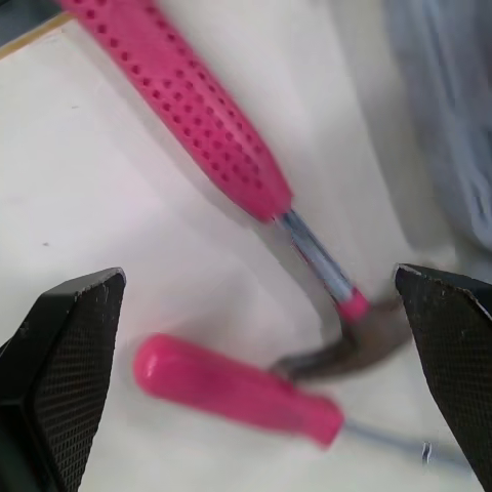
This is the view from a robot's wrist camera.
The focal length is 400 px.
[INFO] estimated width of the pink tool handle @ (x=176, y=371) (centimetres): 1.9
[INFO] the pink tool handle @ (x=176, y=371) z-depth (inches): 5.1
